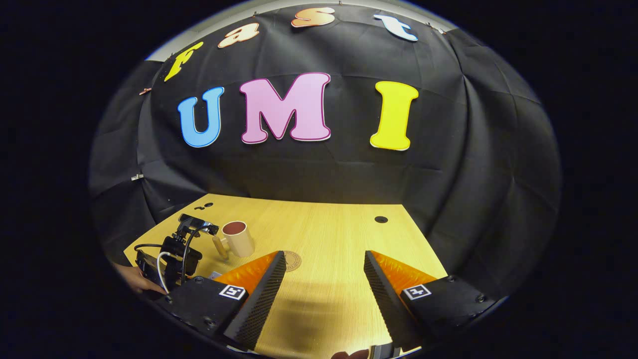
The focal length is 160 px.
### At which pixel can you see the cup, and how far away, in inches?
(239,239), 14.5in

